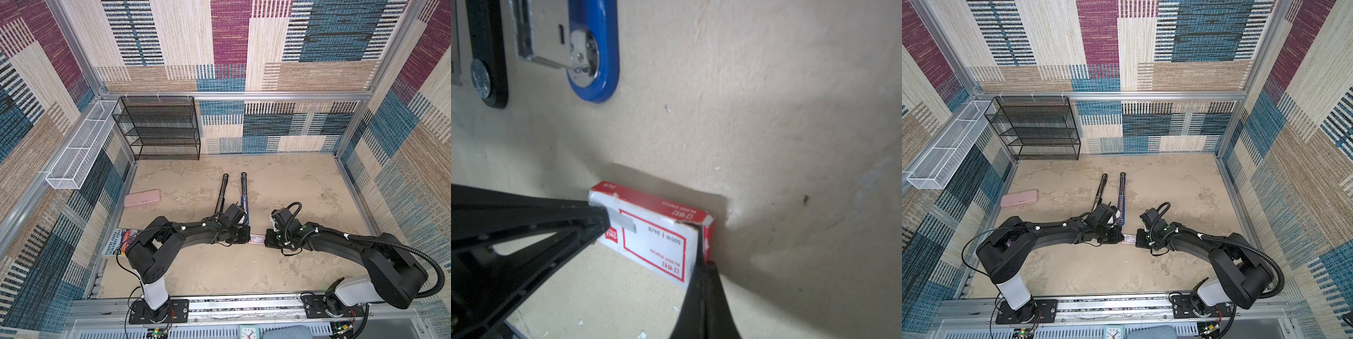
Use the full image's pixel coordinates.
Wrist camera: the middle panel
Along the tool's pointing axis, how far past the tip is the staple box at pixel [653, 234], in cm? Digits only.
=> 1.1
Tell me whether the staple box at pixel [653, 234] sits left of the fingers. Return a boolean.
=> True
